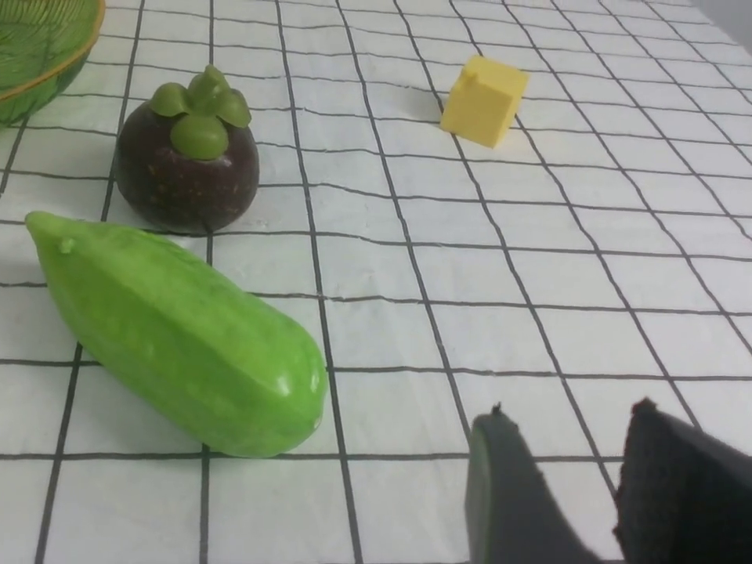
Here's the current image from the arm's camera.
[request] Is the gripper opening of 4 centimetres too narrow to fit around the gourd?
A: Yes
B: No
[reply] A
[request] The direction from the mangosteen to the gourd in the image: down or up?
A: up
B: down
[reply] B
